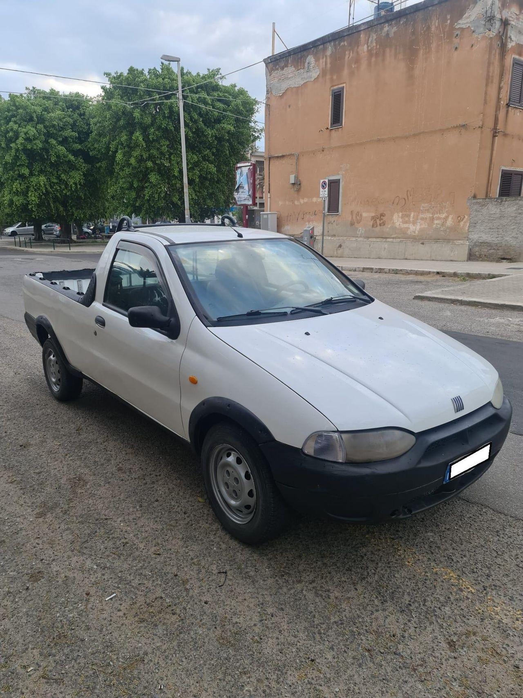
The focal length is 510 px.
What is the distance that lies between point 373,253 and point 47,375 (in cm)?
1732

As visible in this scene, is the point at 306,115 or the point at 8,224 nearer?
the point at 306,115

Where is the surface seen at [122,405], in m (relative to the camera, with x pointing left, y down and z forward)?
(1.15, 0.46, 4.20)

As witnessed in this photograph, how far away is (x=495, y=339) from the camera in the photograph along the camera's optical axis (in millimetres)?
7180

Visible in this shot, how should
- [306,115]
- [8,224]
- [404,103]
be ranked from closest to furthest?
[404,103], [306,115], [8,224]

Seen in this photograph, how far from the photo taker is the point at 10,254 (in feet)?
91.6

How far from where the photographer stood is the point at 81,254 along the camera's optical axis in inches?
1123

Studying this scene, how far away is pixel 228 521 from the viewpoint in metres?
2.87

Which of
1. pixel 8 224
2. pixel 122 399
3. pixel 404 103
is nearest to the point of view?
pixel 122 399

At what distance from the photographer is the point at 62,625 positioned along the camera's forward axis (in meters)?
2.31

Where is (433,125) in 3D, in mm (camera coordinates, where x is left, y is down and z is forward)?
(-6168, -8009, 18141)

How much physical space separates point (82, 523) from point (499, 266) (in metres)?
15.8

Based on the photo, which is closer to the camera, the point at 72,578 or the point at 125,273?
the point at 72,578

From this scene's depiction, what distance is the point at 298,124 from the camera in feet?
75.4

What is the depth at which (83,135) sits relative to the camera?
1336 inches

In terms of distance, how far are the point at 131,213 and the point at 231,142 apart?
7.52 metres

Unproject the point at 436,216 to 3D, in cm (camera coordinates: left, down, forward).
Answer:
(-642, -483, 1848)

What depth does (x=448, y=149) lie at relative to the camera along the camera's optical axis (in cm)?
1777

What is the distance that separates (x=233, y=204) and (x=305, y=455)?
33310 mm

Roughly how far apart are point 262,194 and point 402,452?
59.9m

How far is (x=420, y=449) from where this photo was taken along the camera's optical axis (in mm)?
2365

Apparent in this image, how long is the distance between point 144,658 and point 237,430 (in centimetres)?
108

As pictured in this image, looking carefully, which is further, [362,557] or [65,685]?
[362,557]
